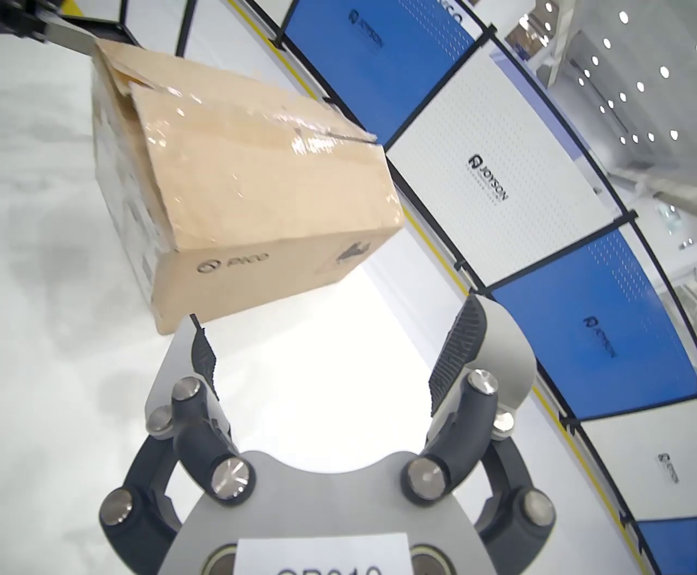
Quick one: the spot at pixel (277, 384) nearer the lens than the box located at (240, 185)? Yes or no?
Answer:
No
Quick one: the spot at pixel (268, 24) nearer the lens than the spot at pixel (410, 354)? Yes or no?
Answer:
No
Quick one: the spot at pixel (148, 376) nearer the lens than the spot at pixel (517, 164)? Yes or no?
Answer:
Yes
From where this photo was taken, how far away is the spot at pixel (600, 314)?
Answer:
Approximately 74.3 inches
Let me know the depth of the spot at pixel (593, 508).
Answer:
Approximately 78.2 inches
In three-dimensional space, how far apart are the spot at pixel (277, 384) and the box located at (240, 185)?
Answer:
Approximately 9.5 inches
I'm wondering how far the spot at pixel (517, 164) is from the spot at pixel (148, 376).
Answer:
Approximately 91.5 inches
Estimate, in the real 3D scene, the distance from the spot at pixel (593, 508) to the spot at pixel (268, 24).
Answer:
Approximately 200.7 inches
